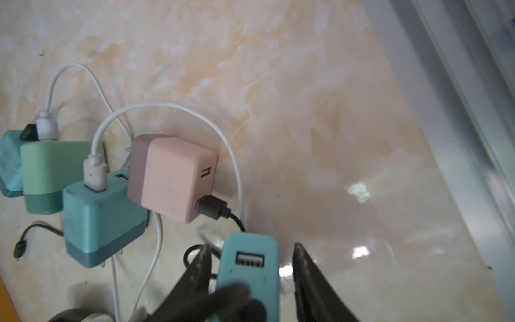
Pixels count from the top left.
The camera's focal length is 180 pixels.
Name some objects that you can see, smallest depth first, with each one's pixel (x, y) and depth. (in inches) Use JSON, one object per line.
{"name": "pink usb charger", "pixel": [168, 176], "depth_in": 4.0}
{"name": "white usb cable", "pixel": [95, 171], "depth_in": 4.0}
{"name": "black usb cable", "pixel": [212, 207], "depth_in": 4.2}
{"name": "green usb charger", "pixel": [48, 167], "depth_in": 4.7}
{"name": "white usb cable", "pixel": [47, 127], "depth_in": 4.9}

